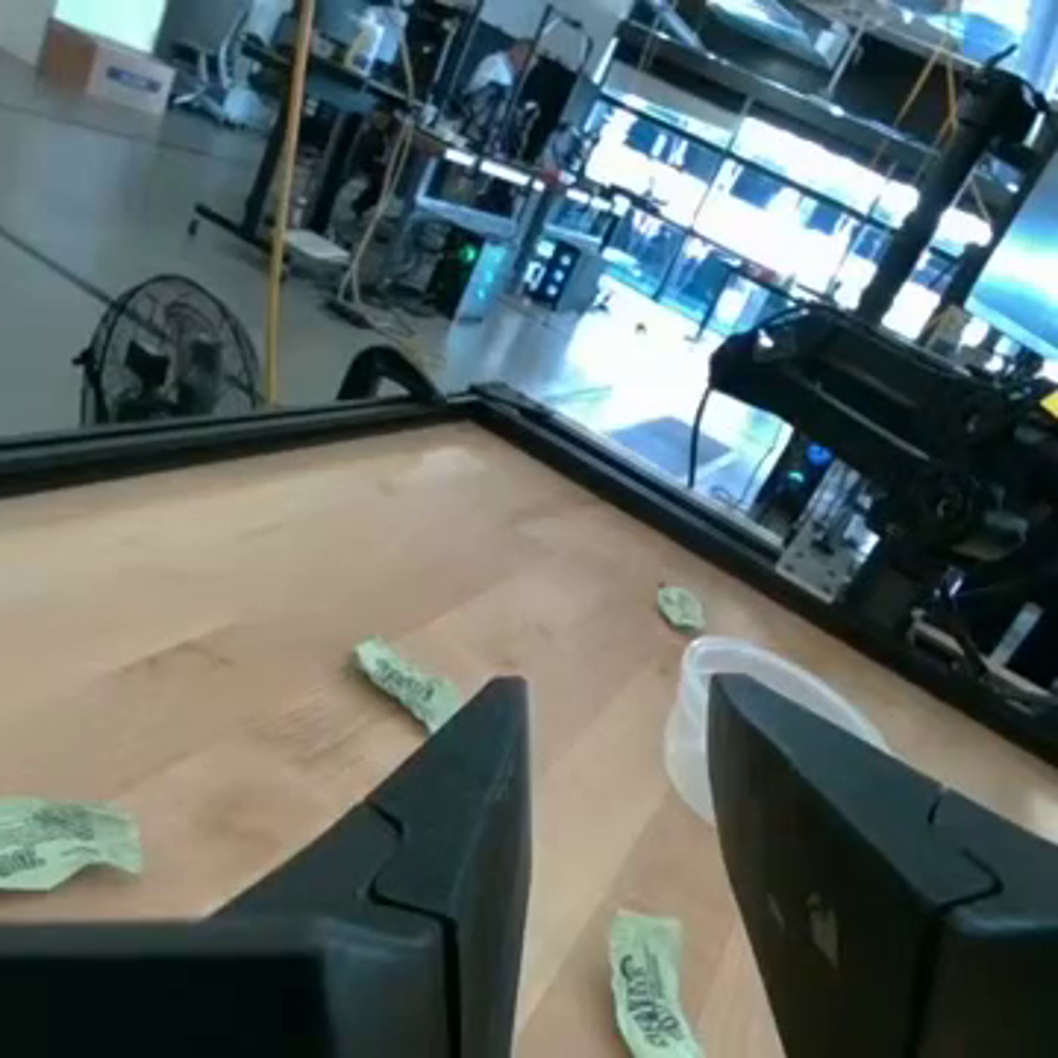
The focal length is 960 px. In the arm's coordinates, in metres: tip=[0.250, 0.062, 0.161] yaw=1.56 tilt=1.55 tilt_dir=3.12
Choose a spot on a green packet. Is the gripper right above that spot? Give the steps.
Green packet: at (10, 841)
Where the gripper would land: below the picture
Error right in the picture ~ -0.090 m
Error up in the picture ~ 0.116 m
Picture right, in the arm's axes = (cos(yaw), sin(yaw)) = (cos(1.56), sin(1.56)) = (0.011, 1.000)
Picture up, in the arm's axes = (-sin(yaw), cos(yaw)) = (-1.000, 0.011)
Move = error right * picture right + error up * picture up = -0.090 * (0.011, 1.000) + 0.116 * (-1.000, 0.011) = (-0.117, -0.089) m
Target = tip + move = (0.250, 0.062) + (-0.117, -0.089) = (0.133, -0.027) m
Distance to move = sqrt((-0.117)**2 + (-0.089)**2) = 0.147 m
Lined up (within 0.02 m)? 0.147 >= 0.02, so no
